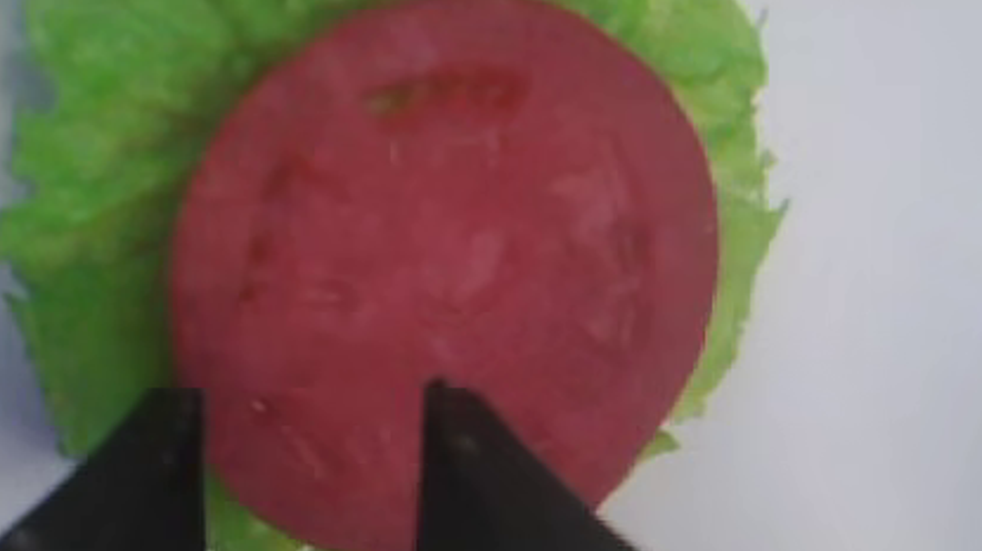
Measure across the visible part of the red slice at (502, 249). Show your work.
Physical size ≈ 7.5 cm
Opposite edges: (179, 355), (710, 182)
Apparent size = sqrt((710 - 179)^2 + (355 - 182)^2) = 558 px
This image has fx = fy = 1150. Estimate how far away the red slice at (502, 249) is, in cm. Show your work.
Distance from the camera = focal length * physical size / apparent size = 1150 * 7.5 / 558 = 15.5 cm
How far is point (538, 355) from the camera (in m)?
0.148
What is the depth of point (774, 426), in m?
0.211
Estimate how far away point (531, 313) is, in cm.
14.6
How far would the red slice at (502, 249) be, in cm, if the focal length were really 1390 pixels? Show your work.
Distance from the camera = focal length * physical size / apparent size = 1390 * 7.5 / 558 = 18.7 cm
